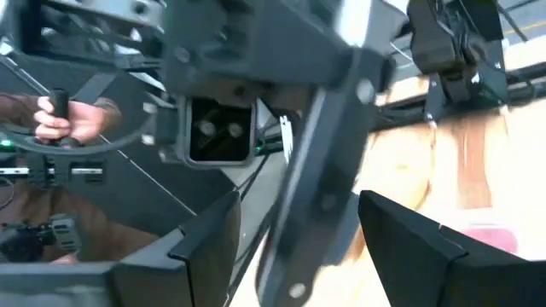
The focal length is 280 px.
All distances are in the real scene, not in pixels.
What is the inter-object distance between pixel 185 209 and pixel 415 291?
89.22 inches

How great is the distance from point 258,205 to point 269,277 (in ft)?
6.940

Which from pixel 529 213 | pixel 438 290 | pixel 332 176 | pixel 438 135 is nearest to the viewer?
pixel 438 290

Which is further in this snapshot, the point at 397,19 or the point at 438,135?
the point at 438,135

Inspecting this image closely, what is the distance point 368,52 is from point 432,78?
0.604 metres

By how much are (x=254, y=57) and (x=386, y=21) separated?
40 mm

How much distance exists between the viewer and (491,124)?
0.444 meters

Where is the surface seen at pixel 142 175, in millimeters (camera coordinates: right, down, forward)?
(-966, 162, 1950)

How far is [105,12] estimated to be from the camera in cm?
11.6

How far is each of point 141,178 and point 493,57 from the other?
6.622ft

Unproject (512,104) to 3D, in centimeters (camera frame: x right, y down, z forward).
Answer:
(38.6, -7.9, 44.8)

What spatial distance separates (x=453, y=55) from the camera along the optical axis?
1.386 feet

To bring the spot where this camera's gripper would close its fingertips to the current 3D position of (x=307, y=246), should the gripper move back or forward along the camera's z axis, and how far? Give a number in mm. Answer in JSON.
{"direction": "back", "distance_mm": 23}

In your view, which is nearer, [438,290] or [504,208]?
[438,290]

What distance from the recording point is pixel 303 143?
83mm

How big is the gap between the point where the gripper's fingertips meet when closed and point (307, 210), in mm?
25

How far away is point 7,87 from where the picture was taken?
1506 millimetres

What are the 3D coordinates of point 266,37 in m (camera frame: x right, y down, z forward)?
(-0.003, -0.035, 0.084)

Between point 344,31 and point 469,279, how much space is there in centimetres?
6.9

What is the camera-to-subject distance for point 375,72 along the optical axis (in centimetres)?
7.9

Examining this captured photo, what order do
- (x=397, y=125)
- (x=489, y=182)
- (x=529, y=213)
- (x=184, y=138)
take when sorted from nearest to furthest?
(x=184, y=138), (x=529, y=213), (x=489, y=182), (x=397, y=125)

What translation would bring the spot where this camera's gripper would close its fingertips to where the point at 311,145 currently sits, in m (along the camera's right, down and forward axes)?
(0.000, -0.021, -0.027)

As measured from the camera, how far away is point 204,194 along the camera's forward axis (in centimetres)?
232.8

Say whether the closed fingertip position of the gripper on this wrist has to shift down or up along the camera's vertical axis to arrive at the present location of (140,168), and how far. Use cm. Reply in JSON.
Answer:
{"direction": "down", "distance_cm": 9.4}

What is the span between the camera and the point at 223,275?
8.2 centimetres

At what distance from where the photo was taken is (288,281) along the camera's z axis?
88 mm

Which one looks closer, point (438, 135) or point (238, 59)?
point (238, 59)
